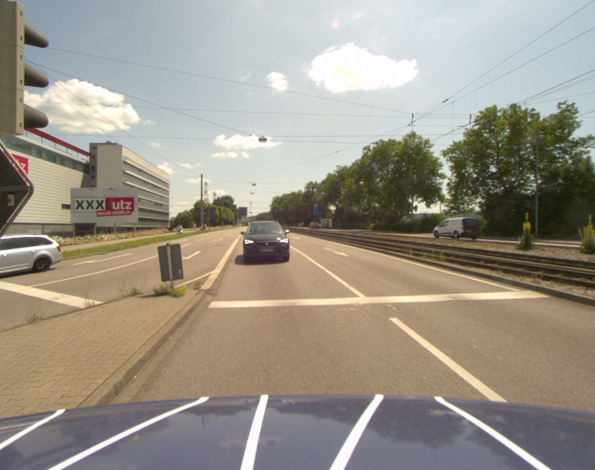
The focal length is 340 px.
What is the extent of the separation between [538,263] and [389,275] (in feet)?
25.1

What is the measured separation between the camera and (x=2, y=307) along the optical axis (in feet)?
22.6

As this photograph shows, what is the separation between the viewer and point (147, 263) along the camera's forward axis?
47.2 feet

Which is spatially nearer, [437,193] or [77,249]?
[77,249]

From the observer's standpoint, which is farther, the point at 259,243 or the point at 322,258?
the point at 322,258

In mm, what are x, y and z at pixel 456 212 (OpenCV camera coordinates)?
(20715, -2975, 47325)

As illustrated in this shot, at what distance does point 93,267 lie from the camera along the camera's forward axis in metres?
13.4

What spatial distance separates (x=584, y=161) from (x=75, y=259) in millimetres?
39475

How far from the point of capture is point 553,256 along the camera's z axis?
1677 centimetres

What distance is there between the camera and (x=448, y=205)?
47.4m

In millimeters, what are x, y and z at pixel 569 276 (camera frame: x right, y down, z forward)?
(7898, 1210, 10901)

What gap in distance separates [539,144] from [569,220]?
780 cm

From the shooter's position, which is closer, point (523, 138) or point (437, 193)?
point (523, 138)

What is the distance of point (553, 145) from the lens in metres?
36.9

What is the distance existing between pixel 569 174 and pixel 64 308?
127 feet

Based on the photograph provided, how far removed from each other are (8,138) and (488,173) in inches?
1705

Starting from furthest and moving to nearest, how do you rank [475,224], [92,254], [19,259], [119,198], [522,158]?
[119,198] → [522,158] → [475,224] → [92,254] → [19,259]

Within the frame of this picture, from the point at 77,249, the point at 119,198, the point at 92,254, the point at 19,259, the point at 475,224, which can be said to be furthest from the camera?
the point at 119,198

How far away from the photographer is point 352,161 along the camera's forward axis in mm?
65429

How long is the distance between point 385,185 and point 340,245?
4022 centimetres

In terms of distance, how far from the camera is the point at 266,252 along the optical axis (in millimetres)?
12572

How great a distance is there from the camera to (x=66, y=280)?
403 inches

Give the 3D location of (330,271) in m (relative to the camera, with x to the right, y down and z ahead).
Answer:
(0.93, 1.14, 10.71)
